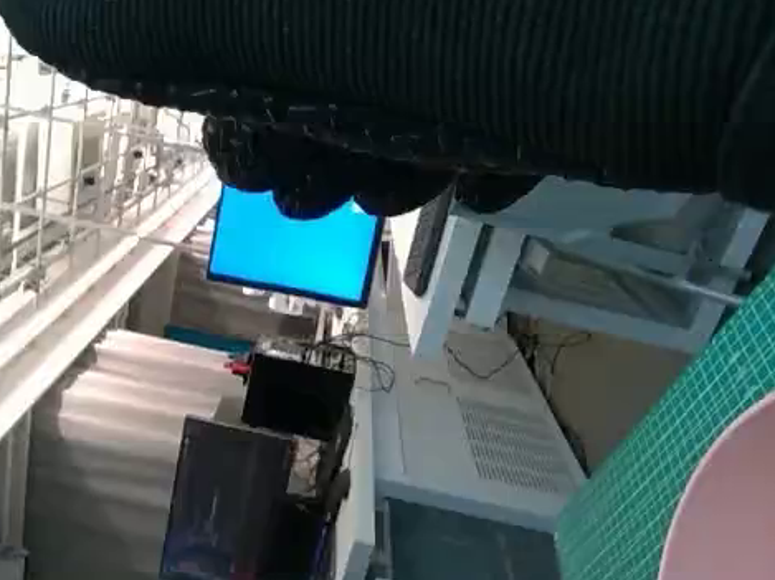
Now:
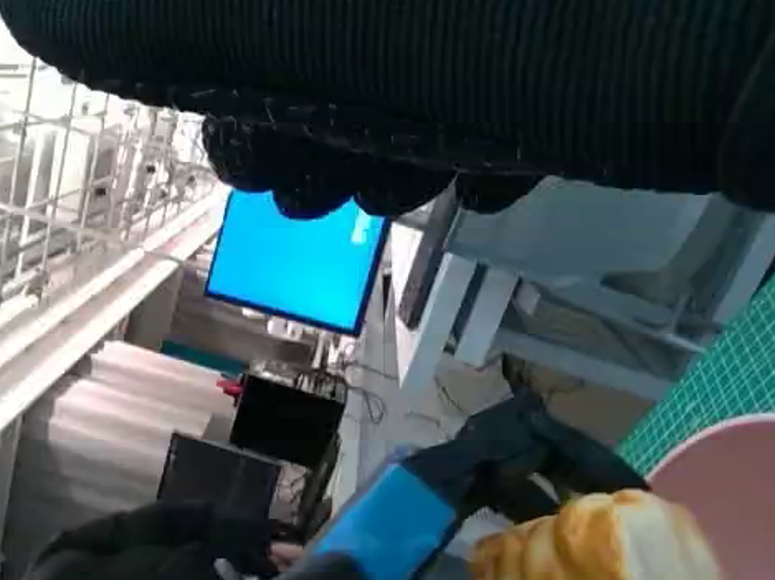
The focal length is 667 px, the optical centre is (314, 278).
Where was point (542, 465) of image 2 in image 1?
moved
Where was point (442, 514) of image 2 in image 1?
moved
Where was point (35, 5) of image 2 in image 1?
on the gripper
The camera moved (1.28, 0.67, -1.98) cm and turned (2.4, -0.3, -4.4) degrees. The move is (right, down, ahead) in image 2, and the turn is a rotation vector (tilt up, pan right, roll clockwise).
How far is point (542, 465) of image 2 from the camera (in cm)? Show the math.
Match in image 1: it moved, so can't triangulate
Estimated depth ≈ 21.5 cm
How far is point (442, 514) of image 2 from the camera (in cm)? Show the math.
Match in image 1: it moved, so can't triangulate
Estimated depth ≈ 19.2 cm
